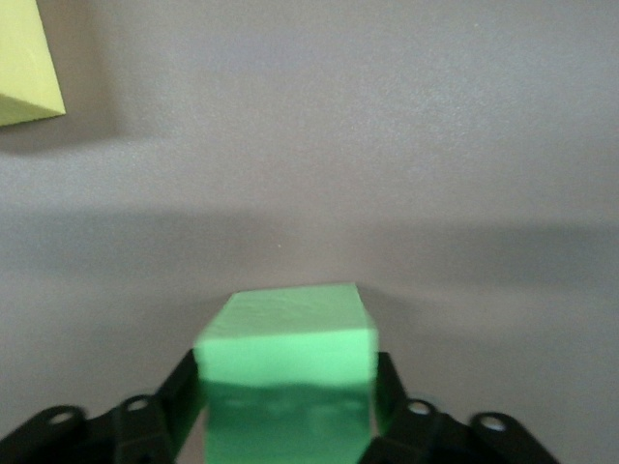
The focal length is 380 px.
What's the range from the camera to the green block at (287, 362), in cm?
About 12.6 centimetres

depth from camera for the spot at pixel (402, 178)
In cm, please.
About 17.4 centimetres

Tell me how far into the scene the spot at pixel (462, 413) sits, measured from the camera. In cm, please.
About 19.2 centimetres

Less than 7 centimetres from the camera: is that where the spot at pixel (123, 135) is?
No

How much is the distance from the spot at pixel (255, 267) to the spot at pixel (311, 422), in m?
About 0.075 metres

